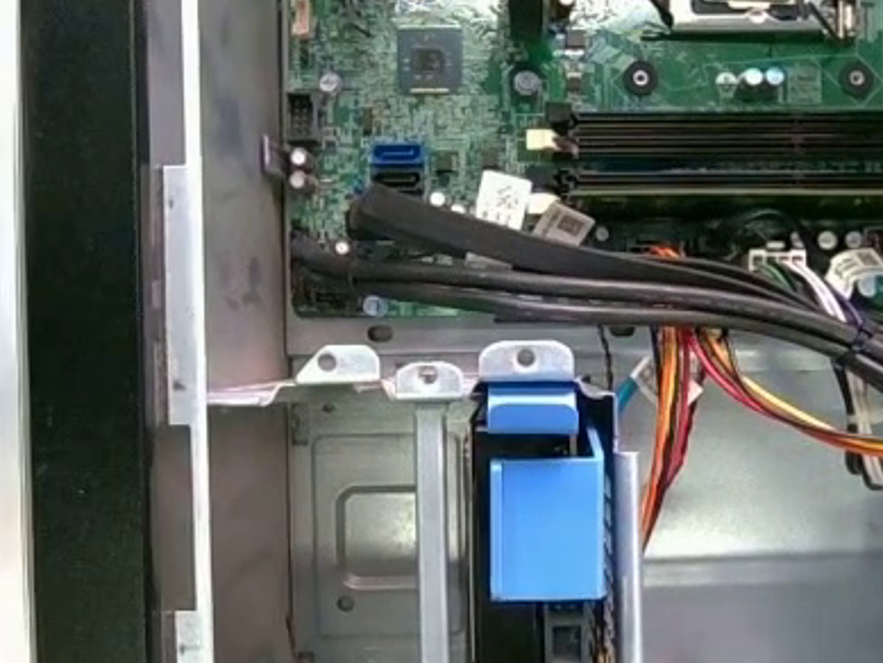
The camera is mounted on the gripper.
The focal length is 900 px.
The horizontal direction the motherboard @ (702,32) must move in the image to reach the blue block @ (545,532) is left.
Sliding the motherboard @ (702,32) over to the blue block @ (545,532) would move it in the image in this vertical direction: down.
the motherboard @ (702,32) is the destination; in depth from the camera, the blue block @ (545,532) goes farther
